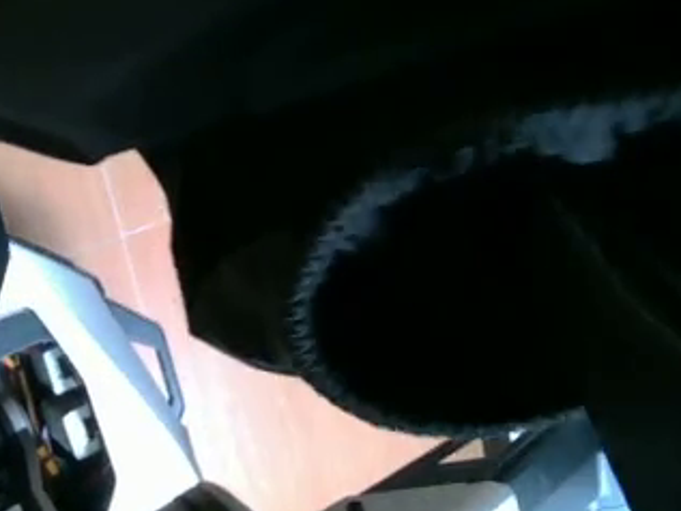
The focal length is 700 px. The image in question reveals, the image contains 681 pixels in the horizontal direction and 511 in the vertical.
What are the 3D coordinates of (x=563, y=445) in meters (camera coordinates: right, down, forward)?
(0.121, 0.106, 0.424)

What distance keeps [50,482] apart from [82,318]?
10.14 inches

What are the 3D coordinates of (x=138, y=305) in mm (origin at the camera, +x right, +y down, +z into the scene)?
(-359, 89, 1205)

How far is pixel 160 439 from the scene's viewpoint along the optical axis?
96.0 cm

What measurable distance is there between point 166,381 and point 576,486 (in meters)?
0.70

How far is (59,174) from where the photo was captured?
108.9 cm

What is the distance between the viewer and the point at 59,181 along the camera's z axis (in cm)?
109.4

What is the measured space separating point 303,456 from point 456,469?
1143 mm

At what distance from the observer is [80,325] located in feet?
2.85

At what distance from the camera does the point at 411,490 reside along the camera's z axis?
0.38 meters

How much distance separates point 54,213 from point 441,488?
89.8 cm

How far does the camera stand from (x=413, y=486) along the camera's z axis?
0.39 m

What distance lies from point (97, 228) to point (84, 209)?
4.0 centimetres

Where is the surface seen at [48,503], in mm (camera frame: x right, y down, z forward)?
(-376, 320, 858)

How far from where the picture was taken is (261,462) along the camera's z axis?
1.41 metres

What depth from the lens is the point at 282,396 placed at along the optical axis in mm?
1442

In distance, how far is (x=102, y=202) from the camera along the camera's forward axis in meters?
1.15
